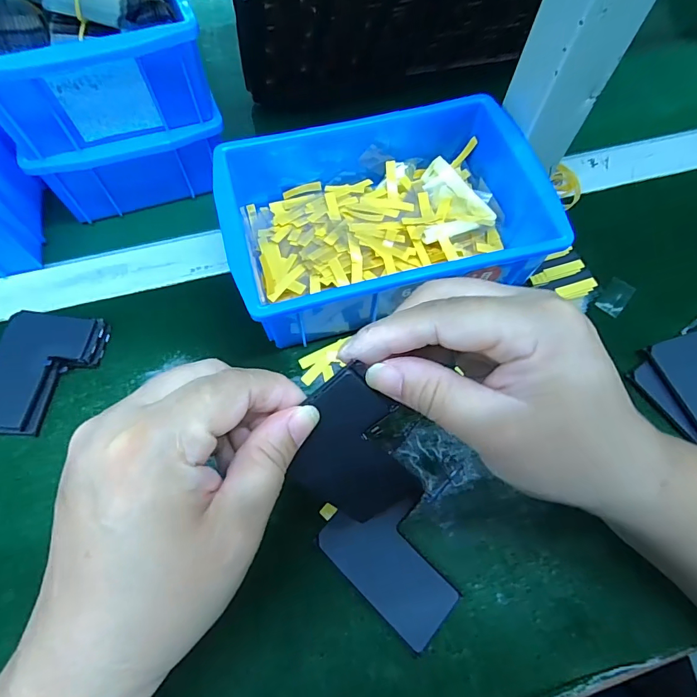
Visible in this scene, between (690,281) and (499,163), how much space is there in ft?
0.555

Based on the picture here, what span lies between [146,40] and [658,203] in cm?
38.8

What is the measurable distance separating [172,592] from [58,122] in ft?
0.917

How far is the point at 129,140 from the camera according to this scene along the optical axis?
11.17 inches

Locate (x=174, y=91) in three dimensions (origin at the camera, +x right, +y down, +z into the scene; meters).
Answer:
(-0.109, -0.161, 0.264)

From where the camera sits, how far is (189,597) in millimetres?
121

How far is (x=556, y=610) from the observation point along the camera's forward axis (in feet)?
0.731

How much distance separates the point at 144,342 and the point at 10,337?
8.1cm

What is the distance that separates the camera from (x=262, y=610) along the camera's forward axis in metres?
0.219

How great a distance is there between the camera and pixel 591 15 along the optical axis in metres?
0.214

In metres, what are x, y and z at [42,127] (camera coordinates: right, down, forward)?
(-0.186, -0.134, 0.255)

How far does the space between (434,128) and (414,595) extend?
1.000 ft

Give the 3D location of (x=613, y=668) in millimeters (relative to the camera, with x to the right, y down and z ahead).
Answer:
(133, 161, 211)

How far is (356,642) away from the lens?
0.215 m

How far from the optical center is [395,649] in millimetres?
214

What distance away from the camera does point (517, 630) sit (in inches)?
8.58

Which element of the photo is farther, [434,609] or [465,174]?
[465,174]

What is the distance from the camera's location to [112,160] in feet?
0.943

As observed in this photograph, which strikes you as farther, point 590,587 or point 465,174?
point 465,174

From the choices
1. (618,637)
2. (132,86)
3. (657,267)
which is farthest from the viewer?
(657,267)

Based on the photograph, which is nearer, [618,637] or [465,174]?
[618,637]

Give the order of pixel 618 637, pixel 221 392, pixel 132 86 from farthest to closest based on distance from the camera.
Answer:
pixel 132 86 > pixel 618 637 > pixel 221 392

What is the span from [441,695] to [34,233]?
388 millimetres
